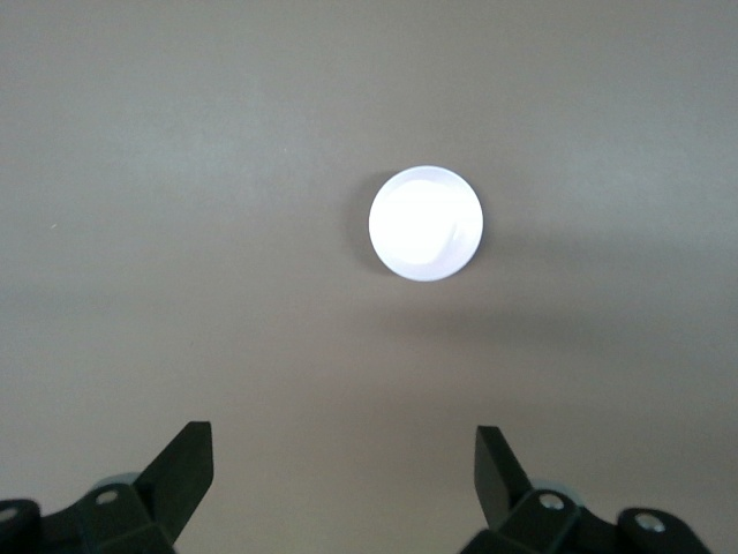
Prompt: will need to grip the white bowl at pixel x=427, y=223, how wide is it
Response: 126 mm

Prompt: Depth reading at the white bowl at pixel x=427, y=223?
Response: 508 mm

